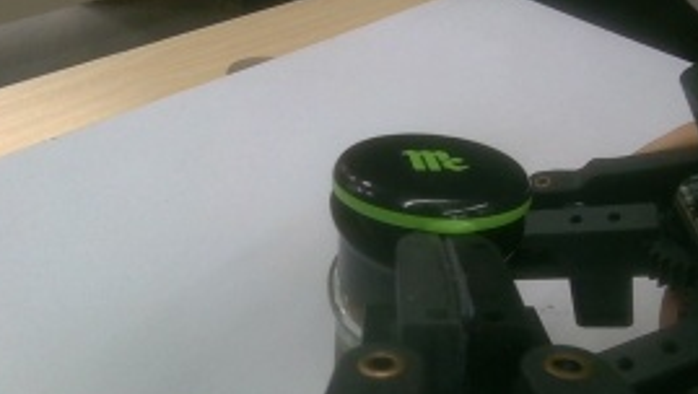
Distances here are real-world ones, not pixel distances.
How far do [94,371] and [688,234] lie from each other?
0.192 metres

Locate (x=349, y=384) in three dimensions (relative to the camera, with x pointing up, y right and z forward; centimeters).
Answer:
(-2.3, 0.0, 6.6)

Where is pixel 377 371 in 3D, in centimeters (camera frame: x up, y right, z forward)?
(-2.2, 0.4, 6.8)

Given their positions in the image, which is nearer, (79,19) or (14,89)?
(14,89)

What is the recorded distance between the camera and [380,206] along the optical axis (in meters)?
0.123

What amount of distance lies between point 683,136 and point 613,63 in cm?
30.3

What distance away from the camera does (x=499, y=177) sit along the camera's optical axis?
0.127 metres

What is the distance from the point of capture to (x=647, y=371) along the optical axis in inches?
4.36

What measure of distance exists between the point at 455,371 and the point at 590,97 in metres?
0.351

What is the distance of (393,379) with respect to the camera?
67 millimetres

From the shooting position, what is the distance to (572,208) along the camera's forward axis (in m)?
0.154

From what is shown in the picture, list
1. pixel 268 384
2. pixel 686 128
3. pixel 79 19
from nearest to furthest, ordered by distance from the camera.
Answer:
pixel 686 128 → pixel 268 384 → pixel 79 19

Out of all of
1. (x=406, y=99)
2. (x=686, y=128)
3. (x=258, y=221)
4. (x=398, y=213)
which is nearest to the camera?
(x=398, y=213)

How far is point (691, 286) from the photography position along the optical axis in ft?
0.424

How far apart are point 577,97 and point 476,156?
0.909 feet

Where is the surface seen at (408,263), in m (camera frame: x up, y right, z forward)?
(-0.011, 0.010, 0.093)

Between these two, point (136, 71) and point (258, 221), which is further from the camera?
point (136, 71)

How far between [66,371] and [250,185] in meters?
0.119

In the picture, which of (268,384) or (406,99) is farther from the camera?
(406,99)

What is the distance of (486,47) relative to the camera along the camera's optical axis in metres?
0.426

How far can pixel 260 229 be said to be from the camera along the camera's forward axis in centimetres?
26.0

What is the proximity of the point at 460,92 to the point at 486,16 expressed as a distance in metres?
0.135

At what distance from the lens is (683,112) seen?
37.2 cm
